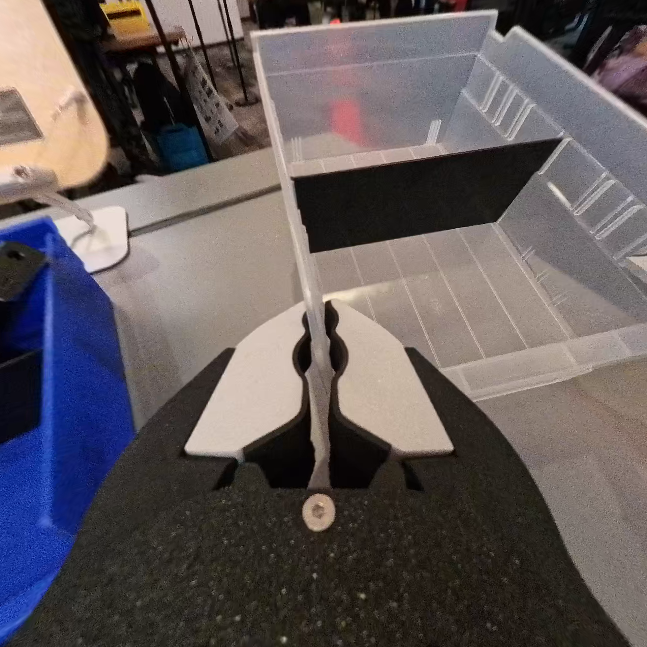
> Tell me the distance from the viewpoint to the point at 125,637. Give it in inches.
About 1.4in from the camera.
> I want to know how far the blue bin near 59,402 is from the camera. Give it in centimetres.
Approximately 15.1cm.
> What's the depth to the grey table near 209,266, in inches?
The depth is 14.0in.
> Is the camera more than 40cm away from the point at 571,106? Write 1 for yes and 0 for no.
0
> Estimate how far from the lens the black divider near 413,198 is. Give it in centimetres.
21.1cm from the camera.
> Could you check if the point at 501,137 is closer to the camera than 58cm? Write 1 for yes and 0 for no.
1
